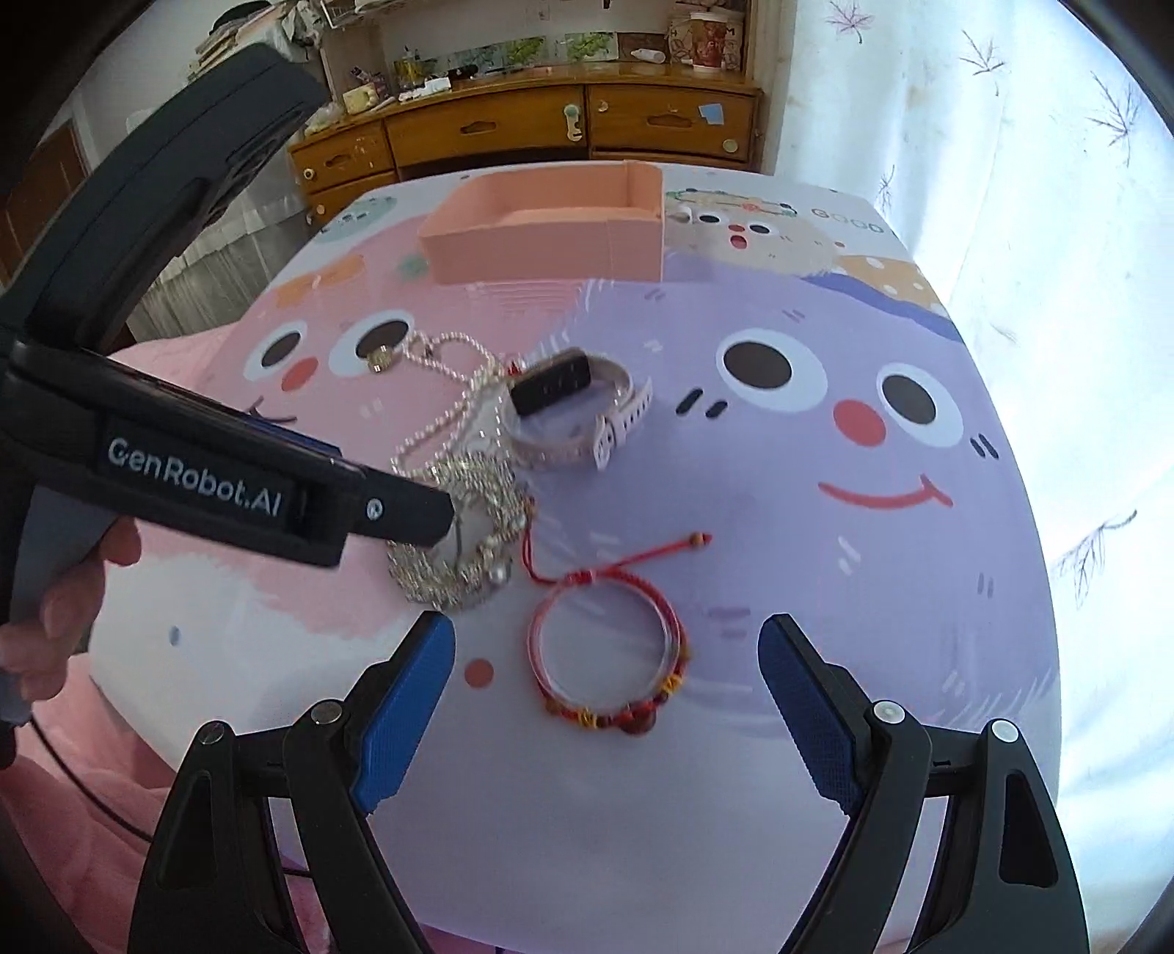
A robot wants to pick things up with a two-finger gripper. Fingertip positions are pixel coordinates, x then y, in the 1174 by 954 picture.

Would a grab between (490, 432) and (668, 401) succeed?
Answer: Yes

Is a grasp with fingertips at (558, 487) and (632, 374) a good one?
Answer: Yes

